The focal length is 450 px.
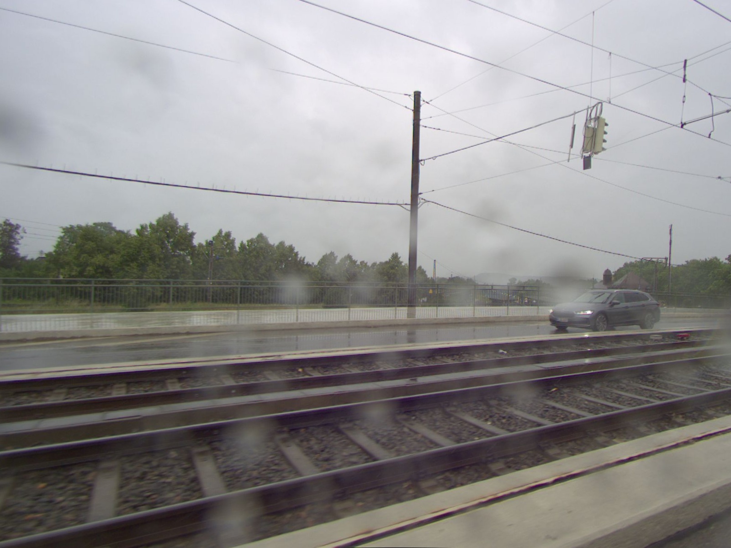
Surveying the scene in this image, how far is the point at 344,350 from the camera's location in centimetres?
807

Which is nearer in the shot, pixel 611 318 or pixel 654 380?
pixel 654 380

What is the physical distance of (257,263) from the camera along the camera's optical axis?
250ft

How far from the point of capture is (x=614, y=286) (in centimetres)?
3119

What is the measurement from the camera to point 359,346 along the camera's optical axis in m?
9.09

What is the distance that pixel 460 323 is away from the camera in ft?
63.3

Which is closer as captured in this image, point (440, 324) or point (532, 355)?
point (532, 355)

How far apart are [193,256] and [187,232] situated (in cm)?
824

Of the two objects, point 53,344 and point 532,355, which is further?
point 53,344

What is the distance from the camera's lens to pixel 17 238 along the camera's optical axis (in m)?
75.8

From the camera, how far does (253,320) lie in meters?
15.4

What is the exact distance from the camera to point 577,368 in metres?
7.30

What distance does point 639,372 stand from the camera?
689cm

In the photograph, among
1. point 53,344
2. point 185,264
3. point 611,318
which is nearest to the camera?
point 53,344

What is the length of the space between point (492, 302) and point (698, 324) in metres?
11.7

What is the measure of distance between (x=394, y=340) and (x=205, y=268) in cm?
6144

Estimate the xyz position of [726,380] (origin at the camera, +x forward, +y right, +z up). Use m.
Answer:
(6.54, 5.55, -1.58)

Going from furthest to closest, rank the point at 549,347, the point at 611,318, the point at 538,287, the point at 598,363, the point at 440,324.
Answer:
1. the point at 538,287
2. the point at 440,324
3. the point at 611,318
4. the point at 549,347
5. the point at 598,363

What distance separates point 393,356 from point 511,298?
65.2 ft

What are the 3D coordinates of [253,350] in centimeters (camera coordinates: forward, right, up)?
(851, -206, -137)

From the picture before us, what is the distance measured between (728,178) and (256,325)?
2586 centimetres

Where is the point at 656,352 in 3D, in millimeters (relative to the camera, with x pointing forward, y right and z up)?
(8340, 5639, -1461)

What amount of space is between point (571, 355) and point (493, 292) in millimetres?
17767
